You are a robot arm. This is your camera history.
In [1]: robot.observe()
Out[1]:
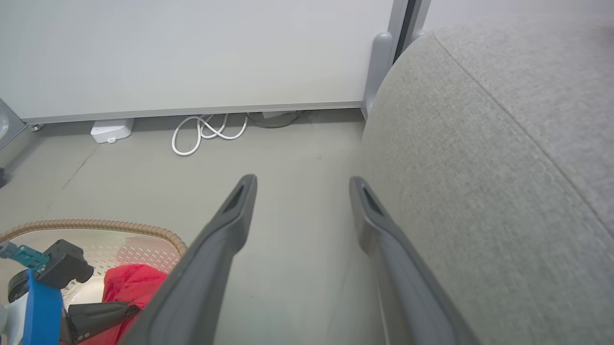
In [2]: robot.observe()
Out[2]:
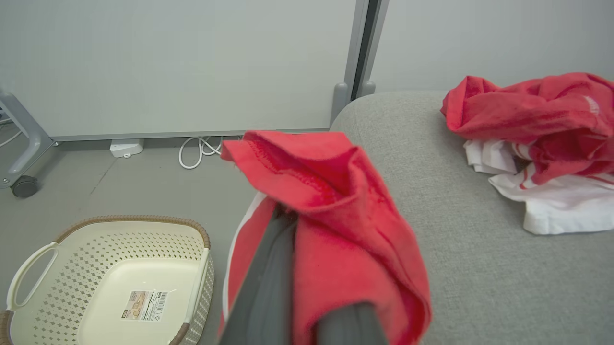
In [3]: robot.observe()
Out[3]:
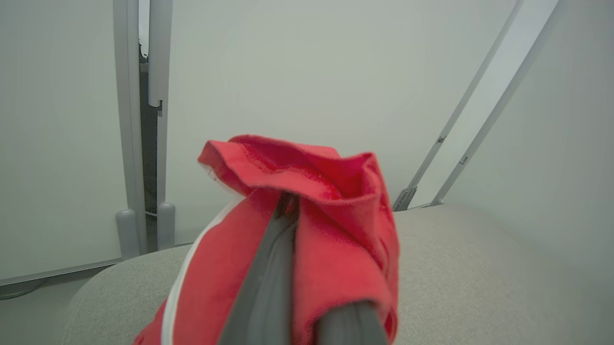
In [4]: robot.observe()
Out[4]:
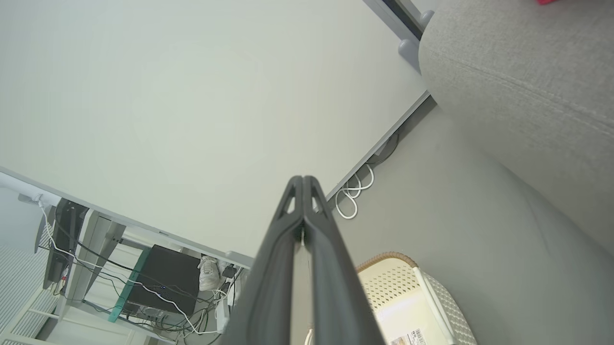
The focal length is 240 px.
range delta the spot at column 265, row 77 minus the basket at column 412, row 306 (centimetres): 10.8
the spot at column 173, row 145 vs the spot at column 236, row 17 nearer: spot at column 236, row 17
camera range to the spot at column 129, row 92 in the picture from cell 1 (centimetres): 53.5
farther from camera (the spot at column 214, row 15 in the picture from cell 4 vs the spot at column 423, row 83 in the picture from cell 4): spot at column 423, row 83 in the picture from cell 4
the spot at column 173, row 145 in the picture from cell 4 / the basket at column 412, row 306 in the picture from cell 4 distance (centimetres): 72.7
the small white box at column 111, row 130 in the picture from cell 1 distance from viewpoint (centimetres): 60.7
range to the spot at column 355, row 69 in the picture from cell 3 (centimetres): 58.5
